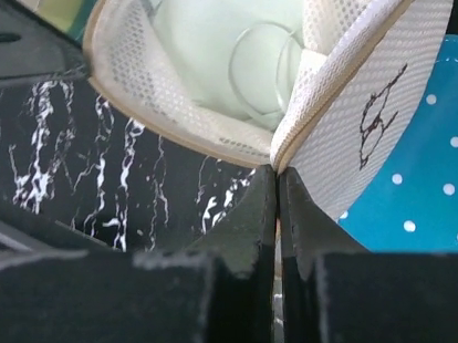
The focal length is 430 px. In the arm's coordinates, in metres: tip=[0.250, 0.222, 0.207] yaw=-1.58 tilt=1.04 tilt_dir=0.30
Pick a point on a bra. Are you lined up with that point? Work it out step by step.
Bra: at (240, 49)
Where the gripper would land if it went straight down: (396, 167)
Error right in the picture ≈ -0.080 m
Error up in the picture ≈ 0.077 m
Picture right, in the arm's axes = (cos(yaw), sin(yaw)) = (cos(-1.58), sin(-1.58)) = (-0.009, -1.000)
Picture up, in the arm's axes = (-sin(yaw), cos(yaw)) = (1.000, -0.009)
Move = error right * picture right + error up * picture up = -0.080 * (-0.009, -1.000) + 0.077 * (1.000, -0.009) = (0.078, 0.079) m
Goal = tip + move = (0.250, 0.222) + (0.078, 0.079) = (0.328, 0.301) m
Length of the move = sqrt(0.078^2 + 0.079^2) = 0.111 m
Lined up (within 0.02 m)? 0.111 >= 0.02, so no
